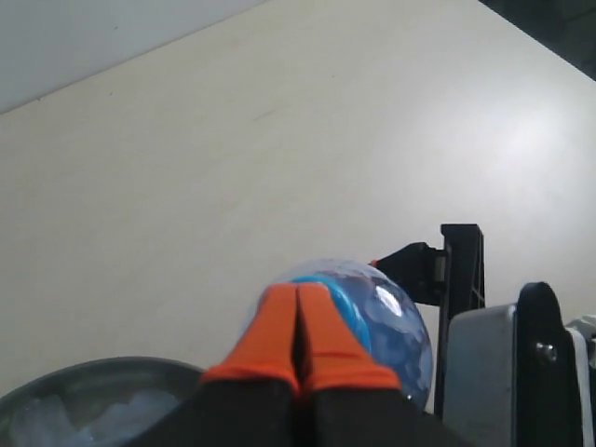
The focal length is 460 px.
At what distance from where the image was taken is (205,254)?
0.358m

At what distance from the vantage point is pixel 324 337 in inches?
3.57

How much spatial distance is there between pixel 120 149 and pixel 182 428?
36.3cm

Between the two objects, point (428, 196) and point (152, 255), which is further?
point (428, 196)

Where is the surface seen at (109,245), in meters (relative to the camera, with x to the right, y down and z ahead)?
(-0.140, 0.032, 0.346)

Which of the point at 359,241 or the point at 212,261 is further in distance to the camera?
the point at 359,241

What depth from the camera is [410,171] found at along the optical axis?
17.50 inches

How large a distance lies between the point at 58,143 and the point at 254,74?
19.4cm

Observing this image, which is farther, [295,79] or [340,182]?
[295,79]

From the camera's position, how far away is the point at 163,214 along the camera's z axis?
0.368m

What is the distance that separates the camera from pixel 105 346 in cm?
30.7

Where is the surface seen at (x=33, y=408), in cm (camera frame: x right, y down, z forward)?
(-15.8, 12.4, 27.9)

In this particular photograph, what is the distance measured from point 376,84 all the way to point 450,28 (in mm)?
160

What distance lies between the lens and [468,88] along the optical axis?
526mm

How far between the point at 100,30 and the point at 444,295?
419mm

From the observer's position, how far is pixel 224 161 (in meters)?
0.406

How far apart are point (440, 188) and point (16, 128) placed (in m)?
0.376

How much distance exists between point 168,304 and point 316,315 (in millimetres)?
257

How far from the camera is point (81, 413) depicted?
0.284m

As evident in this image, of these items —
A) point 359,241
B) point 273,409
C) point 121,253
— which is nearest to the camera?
point 273,409

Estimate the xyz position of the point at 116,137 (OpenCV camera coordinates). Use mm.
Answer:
(-154, -56, 395)

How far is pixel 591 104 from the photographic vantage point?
56.3cm

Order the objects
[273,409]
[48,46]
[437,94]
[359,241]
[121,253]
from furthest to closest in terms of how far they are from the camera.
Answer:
1. [437,94]
2. [48,46]
3. [359,241]
4. [121,253]
5. [273,409]
